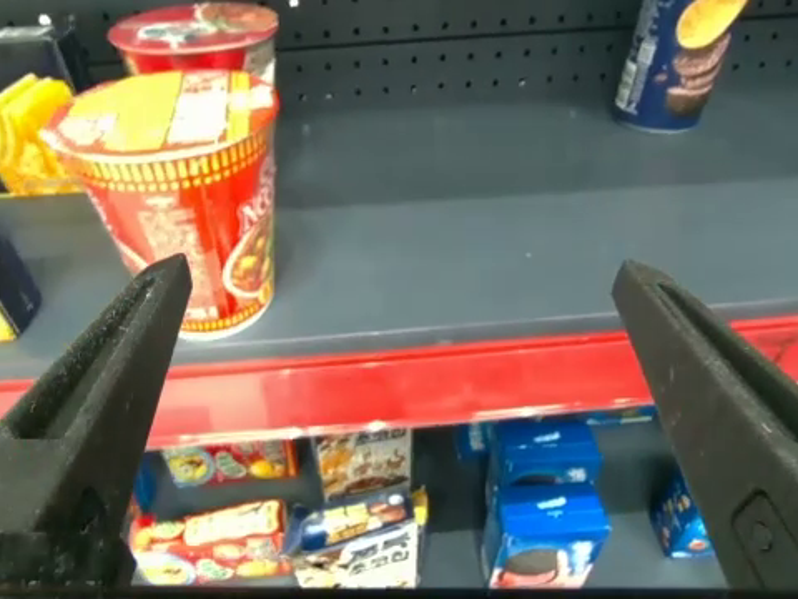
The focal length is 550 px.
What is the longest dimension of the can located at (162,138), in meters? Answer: 0.117 m
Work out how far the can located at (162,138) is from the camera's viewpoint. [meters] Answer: 0.208 m
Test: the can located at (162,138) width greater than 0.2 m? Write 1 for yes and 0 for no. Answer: 0
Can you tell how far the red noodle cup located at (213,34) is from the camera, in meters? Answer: 0.316 m
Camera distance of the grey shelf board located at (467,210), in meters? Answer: 0.344 m
